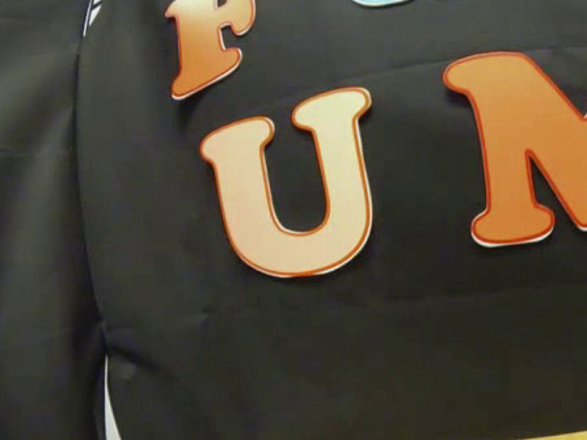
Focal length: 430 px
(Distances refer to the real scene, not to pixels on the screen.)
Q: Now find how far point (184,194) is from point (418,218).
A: 46.3 centimetres.
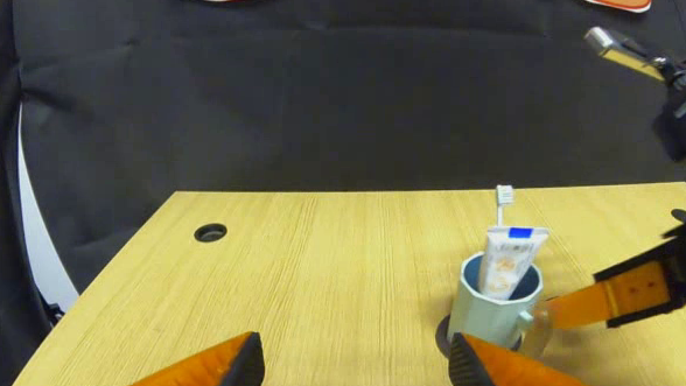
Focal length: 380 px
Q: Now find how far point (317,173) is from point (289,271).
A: 21.9 centimetres.
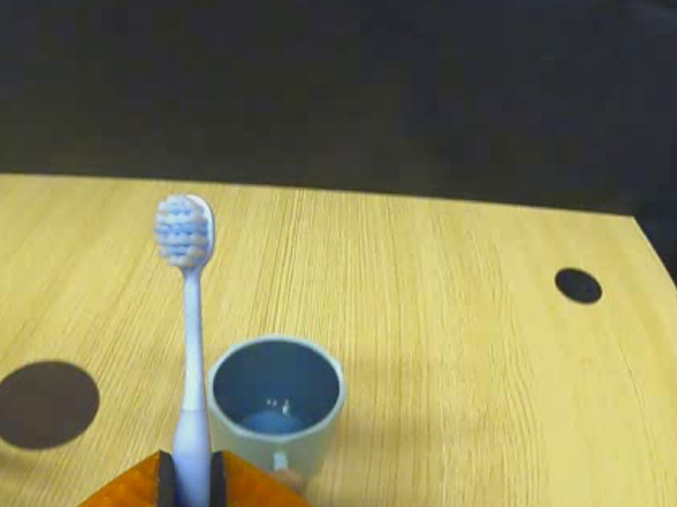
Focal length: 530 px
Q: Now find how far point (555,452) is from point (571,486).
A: 3.3 centimetres.
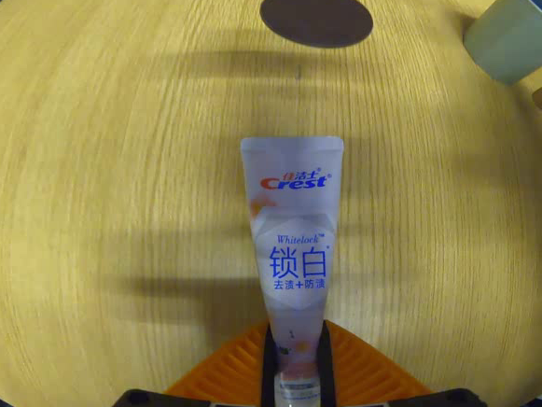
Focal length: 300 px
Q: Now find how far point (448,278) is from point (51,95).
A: 36.4 centimetres.
